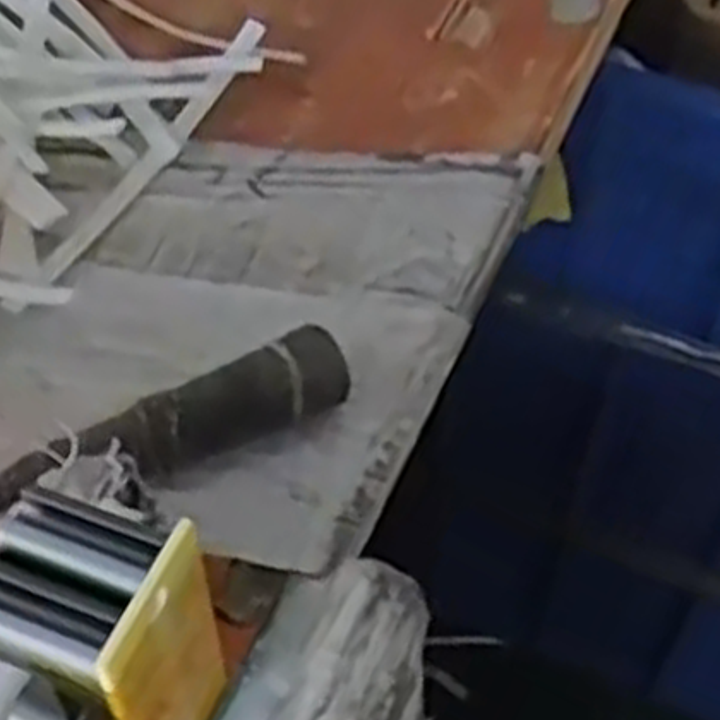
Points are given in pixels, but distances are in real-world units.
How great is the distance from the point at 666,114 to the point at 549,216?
4.73 inches

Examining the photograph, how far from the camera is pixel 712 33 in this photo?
2.616 feet

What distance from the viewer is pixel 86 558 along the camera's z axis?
0.220 m

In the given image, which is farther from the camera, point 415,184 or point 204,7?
point 204,7

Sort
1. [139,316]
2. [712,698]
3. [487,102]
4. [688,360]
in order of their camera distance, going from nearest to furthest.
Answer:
1. [139,316]
2. [487,102]
3. [688,360]
4. [712,698]

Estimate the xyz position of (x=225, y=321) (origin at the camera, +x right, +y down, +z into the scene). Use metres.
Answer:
(-0.051, -0.014, 0.504)

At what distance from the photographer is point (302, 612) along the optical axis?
276 mm

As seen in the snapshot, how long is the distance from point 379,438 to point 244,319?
0.077m

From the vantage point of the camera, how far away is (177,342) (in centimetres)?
49.7

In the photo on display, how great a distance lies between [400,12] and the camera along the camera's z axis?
63.9 centimetres

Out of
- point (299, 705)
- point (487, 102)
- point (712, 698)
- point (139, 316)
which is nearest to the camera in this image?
point (299, 705)

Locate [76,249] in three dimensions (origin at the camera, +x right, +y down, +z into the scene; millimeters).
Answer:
(-115, -44, 533)

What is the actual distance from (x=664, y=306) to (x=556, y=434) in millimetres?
182

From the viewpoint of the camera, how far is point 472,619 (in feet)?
4.173

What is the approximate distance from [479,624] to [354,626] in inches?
40.30

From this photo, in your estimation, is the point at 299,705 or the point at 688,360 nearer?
the point at 299,705

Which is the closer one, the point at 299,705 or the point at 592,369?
the point at 299,705

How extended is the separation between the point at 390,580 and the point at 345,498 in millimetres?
166

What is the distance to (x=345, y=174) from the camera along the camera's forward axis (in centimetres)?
55.5

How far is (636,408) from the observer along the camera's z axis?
952mm

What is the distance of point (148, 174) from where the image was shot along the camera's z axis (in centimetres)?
54.6

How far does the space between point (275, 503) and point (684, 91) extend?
1.365ft

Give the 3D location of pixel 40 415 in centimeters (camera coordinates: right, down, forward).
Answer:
(-11.6, 2.0, 47.2)
